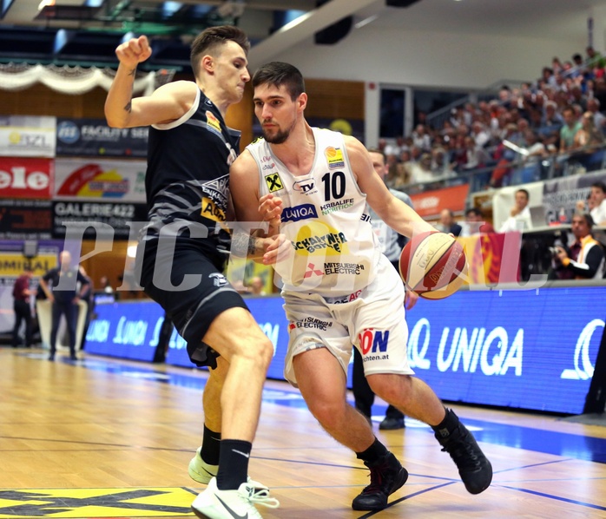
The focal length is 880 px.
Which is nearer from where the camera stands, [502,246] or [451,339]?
[451,339]

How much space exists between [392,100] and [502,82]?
367cm

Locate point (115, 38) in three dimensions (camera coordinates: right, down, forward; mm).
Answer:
(-5668, -6694, 26672)

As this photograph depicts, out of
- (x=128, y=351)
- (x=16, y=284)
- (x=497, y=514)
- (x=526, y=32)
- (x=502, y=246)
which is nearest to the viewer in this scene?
(x=497, y=514)

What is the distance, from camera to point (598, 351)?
760 cm

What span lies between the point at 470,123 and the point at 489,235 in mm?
12948

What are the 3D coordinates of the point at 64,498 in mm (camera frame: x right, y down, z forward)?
(-1115, 1119, 4117)

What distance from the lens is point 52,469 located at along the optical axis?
505cm

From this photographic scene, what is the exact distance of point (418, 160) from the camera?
23.1 m

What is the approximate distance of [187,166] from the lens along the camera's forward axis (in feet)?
13.1

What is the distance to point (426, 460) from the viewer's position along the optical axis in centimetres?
578

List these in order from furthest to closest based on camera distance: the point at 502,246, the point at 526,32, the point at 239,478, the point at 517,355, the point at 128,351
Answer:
the point at 526,32, the point at 128,351, the point at 502,246, the point at 517,355, the point at 239,478

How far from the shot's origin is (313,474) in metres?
5.17

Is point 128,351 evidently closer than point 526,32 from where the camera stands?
Yes

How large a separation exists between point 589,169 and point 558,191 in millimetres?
581

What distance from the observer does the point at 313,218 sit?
14.2ft

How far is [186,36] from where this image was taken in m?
24.4

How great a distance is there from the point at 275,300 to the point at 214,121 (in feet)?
29.4

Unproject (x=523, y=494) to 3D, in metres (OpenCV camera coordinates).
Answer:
(1.14, 1.22, 4.56)

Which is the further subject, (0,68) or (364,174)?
(0,68)

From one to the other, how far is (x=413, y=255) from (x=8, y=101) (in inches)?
1031

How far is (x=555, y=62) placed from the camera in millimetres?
23516

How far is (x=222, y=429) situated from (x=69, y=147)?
2606 cm
